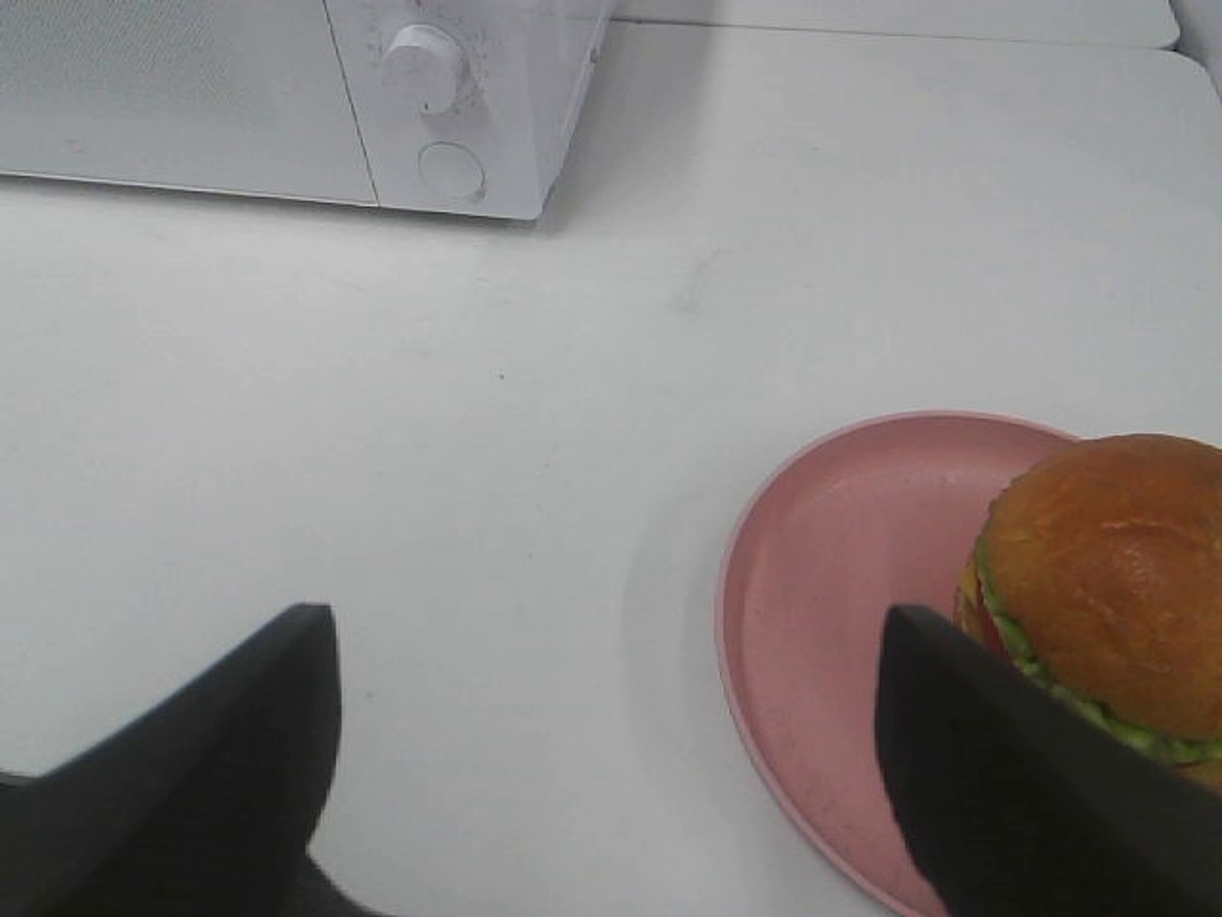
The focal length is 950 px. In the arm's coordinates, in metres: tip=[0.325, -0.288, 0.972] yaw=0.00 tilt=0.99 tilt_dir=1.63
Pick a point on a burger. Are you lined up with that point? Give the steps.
Burger: at (1117, 575)
Going straight down, the gripper lands: below the image
Offset right in the image: about 0.146 m
Offset up in the image: about 0.088 m
Image right, in the arm's axes = (cos(yaw), sin(yaw)) = (cos(0.00), sin(0.00)) = (1.000, 0.000)
Image up, in the arm's axes = (-sin(yaw), cos(yaw)) = (0.000, 1.000)
Move = offset right * image right + offset up * image up = 0.146 * (1.000, 0.000) + 0.088 * (0.000, 1.000) = (0.146, 0.088) m
Target = tip + move = (0.325, -0.288) + (0.146, 0.088) = (0.471, -0.200) m
Length of the move = sqrt(0.146^2 + 0.088^2) = 0.170 m
Lined up (within 0.02 m)? 0.170 >= 0.02, so no
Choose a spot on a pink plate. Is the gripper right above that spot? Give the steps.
Pink plate: at (841, 554)
Going straight down, the gripper lands: below the image
Offset right in the image: about 0.080 m
Offset up in the image: about 0.139 m
Image right, in the arm's axes = (cos(yaw), sin(yaw)) = (cos(0.00), sin(0.00)) = (1.000, 0.000)
Image up, in the arm's axes = (-sin(yaw), cos(yaw)) = (0.000, 1.000)
Move = offset right * image right + offset up * image up = 0.080 * (1.000, 0.000) + 0.139 * (0.000, 1.000) = (0.080, 0.139) m
Target = tip + move = (0.325, -0.288) + (0.080, 0.139) = (0.405, -0.149) m
Length of the move = sqrt(0.080^2 + 0.139^2) = 0.160 m
Lined up (within 0.02 m)? 0.160 >= 0.02, so no
